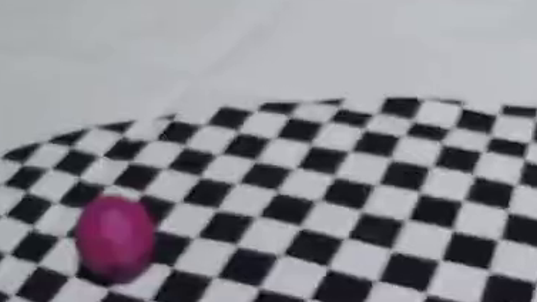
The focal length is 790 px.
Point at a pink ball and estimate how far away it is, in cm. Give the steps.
Position in the image: (114, 235)
Endpoints: (114, 195), (114, 284)
Size in the image = 284 - 195 = 89 px
Real size: about 3.5 cm
Depth = focal length * real size / size in the image = 790 * 3.5 / 89 = 31.1 cm
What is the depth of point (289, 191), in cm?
35.0
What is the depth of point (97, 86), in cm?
43.5
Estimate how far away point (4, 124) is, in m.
0.406
